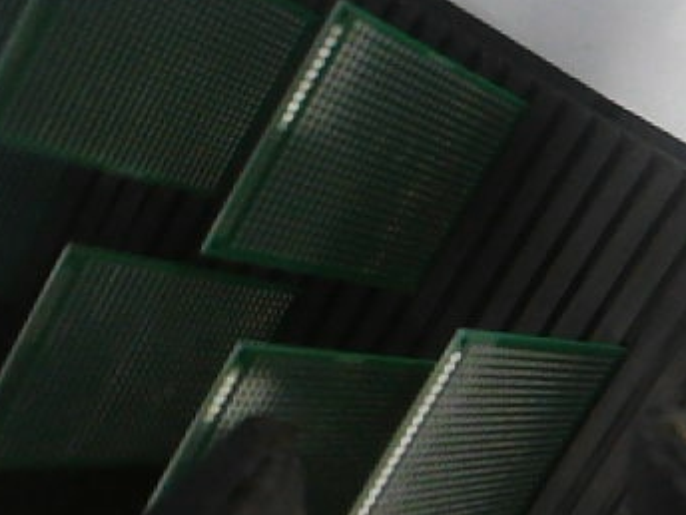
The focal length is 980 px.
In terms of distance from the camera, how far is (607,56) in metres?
0.282

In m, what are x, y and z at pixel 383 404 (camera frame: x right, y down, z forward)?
(0.011, 0.038, 0.257)

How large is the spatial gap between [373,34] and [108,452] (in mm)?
131

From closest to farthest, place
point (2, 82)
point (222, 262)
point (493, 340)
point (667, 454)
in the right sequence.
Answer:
1. point (667, 454)
2. point (493, 340)
3. point (2, 82)
4. point (222, 262)

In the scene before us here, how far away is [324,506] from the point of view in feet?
0.866

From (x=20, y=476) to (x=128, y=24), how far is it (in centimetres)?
11.4

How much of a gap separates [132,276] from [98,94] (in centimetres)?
4.6

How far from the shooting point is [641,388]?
24.5 cm

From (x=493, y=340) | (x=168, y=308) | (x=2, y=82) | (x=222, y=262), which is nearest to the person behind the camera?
(x=493, y=340)

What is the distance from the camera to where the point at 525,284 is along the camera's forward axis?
25.6 cm

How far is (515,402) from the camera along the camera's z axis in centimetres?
22.2

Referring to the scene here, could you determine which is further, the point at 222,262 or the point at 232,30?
the point at 222,262

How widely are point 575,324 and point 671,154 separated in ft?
0.196

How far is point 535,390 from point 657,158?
0.069 meters

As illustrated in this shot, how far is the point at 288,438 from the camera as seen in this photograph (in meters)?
0.115

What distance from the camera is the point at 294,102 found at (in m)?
0.207

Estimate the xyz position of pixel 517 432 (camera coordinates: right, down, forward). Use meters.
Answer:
(0.042, 0.042, 0.232)

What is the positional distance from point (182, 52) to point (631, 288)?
130mm

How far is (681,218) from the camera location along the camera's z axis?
240mm

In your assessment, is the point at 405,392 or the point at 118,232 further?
the point at 118,232

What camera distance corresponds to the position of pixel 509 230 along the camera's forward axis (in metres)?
0.258

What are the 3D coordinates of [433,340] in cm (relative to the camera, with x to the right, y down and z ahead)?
(2.5, 2.3, 26.7)

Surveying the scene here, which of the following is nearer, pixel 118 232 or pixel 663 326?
pixel 663 326
